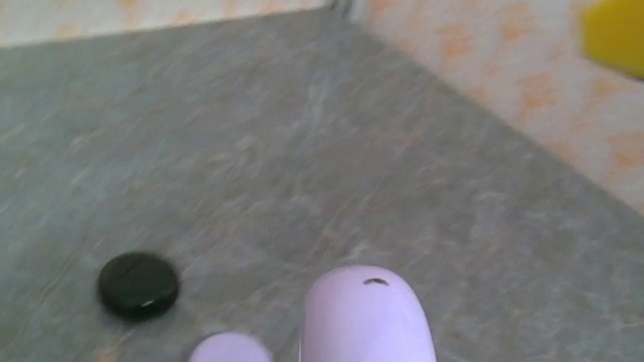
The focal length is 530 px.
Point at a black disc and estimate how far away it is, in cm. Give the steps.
Pixel: (138, 282)
Edges: (98, 286), (179, 286)
Size in pixels = 179 - 98 = 81 px
True size ≈ 4.7 cm
Distance from the camera = focal length * true size / size in pixels = 530 * 4.7 / 81 = 30.8 cm
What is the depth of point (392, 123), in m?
0.59
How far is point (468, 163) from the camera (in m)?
0.58
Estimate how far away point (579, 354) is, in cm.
42.4
